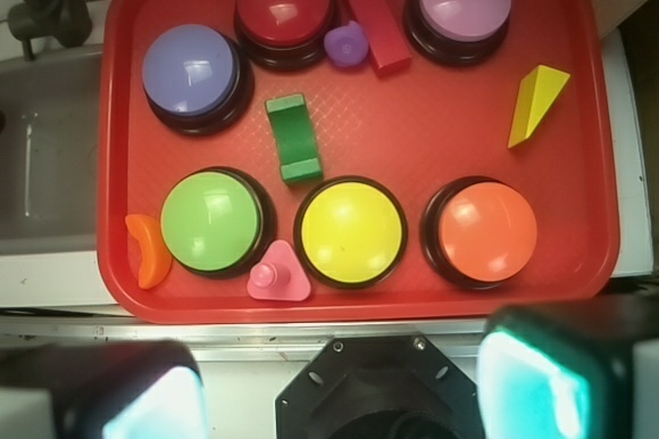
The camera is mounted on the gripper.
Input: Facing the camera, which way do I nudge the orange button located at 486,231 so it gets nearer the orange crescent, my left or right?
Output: right
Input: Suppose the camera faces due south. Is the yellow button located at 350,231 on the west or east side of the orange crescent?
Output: west
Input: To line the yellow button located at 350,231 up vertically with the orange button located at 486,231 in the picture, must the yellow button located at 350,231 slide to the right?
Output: yes
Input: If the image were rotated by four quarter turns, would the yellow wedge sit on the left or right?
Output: right
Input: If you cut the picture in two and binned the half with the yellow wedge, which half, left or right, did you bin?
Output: right
